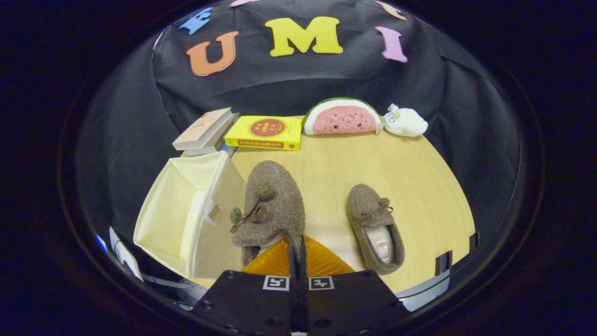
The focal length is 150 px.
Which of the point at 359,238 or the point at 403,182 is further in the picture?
the point at 403,182

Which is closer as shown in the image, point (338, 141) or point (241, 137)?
point (241, 137)

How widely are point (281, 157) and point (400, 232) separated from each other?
436 millimetres

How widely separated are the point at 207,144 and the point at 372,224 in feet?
1.84

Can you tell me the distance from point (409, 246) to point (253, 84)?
0.96 metres

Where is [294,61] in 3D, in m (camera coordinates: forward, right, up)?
(0.550, -0.044, 0.620)

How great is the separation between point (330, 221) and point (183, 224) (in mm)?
414

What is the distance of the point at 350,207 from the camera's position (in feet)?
0.97

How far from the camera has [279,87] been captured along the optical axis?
664 mm

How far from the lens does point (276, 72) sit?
59.2cm

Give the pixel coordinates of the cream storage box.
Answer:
[179,219]

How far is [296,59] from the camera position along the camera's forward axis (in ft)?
1.78

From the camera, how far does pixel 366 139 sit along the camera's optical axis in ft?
1.78

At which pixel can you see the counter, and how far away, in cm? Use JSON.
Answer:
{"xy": [410, 187], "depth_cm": 35.8}

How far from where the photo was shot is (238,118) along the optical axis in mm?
599

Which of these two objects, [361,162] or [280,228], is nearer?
[280,228]

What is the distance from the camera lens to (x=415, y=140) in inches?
20.84

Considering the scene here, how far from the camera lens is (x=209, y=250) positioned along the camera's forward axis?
0.16 metres

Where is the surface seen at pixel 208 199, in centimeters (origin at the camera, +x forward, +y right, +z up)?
(20.2, -15.1, -5.3)
